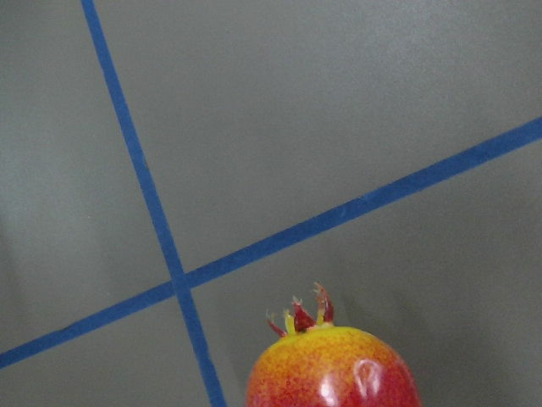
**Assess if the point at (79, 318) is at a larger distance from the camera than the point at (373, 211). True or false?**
true

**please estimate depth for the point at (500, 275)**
7.6 inches

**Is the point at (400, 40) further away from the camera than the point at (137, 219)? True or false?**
false

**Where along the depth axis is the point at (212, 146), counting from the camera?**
9.8 inches

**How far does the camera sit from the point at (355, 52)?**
8.9 inches

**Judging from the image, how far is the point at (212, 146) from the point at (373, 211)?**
4.2 inches

